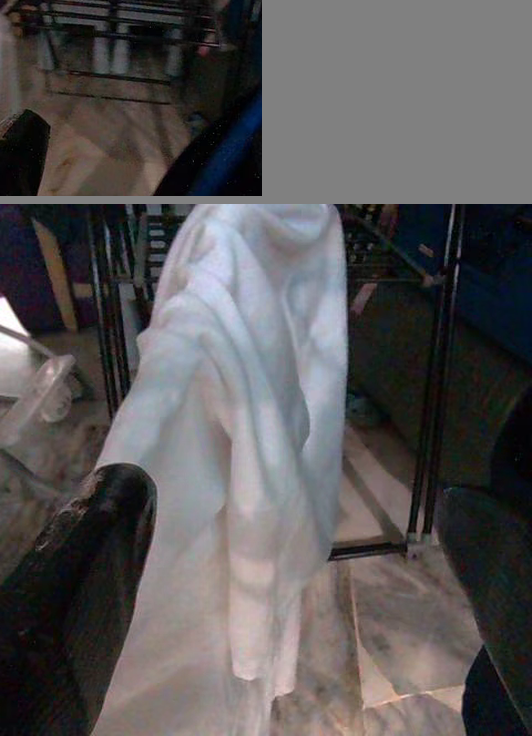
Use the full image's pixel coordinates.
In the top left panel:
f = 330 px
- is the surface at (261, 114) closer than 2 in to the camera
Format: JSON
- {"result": false}
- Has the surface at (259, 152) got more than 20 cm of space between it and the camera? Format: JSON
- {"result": false}
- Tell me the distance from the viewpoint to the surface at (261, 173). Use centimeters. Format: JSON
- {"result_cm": 9}
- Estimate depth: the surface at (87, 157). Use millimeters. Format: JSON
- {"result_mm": 1065}
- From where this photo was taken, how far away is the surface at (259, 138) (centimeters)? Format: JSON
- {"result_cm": 9}
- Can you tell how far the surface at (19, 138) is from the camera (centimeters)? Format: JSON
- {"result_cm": 8}
